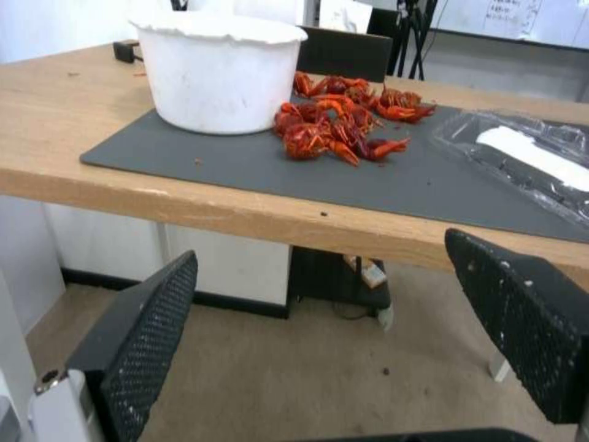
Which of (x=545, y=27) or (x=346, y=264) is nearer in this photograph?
(x=346, y=264)

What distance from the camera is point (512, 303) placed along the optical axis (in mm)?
82

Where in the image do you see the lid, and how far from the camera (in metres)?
[527,153], 0.348 metres

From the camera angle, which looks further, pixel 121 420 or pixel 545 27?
pixel 545 27

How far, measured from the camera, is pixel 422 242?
246 millimetres

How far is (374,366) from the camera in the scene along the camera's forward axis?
3.628 feet

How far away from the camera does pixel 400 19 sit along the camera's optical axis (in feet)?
6.60

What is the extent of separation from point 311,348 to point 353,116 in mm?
859

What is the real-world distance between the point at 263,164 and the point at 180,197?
9.4 centimetres

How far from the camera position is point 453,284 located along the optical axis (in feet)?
4.85

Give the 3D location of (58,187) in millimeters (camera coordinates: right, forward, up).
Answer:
(-212, 268, 26)

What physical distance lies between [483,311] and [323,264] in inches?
50.51

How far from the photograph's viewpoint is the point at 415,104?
20.53 inches

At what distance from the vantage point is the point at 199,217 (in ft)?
0.86

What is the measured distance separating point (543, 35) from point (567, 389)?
124.46 inches

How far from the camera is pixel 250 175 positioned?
298 mm

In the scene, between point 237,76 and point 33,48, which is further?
point 33,48

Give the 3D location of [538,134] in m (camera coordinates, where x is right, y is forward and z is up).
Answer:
(0.309, 0.377, 0.086)
